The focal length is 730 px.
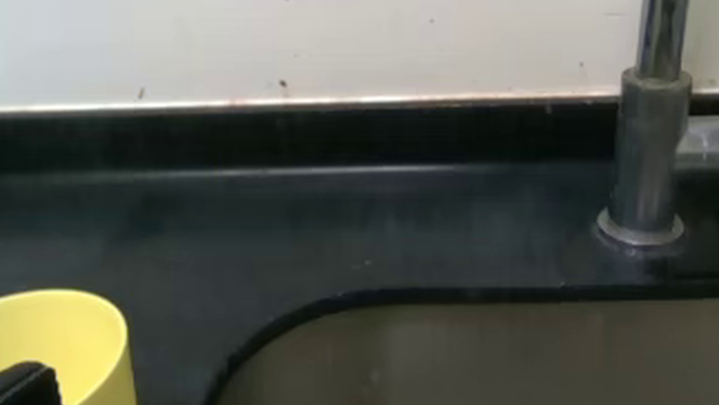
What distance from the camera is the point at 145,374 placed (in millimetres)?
345

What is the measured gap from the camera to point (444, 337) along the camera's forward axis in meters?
0.37

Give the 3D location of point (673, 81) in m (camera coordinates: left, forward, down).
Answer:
(-0.165, 0.367, -0.063)

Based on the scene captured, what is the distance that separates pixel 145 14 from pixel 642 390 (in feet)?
1.24

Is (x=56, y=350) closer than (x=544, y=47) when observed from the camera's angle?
Yes

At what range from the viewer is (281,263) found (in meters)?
0.41

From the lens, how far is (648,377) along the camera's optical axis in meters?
0.36

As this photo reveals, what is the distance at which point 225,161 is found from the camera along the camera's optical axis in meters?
0.51

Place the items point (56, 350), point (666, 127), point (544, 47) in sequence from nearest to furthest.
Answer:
1. point (56, 350)
2. point (666, 127)
3. point (544, 47)

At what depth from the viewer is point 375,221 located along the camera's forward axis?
0.44 metres

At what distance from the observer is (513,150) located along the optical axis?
0.48m

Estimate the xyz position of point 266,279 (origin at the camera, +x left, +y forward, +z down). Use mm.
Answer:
(49, 401, 41)

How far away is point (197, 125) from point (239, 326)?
182mm

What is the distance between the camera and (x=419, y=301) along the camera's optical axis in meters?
0.38

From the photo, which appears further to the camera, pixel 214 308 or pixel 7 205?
pixel 7 205

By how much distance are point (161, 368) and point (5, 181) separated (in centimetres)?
26.2

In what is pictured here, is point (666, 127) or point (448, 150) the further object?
point (448, 150)

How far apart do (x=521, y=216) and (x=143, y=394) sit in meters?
0.23

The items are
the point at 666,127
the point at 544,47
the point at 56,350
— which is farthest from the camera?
the point at 544,47

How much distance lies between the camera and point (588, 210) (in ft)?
1.41

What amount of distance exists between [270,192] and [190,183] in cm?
6.0

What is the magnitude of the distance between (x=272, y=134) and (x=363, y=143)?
6.2 cm

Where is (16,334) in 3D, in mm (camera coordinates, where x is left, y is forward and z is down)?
(121, 270, 47)
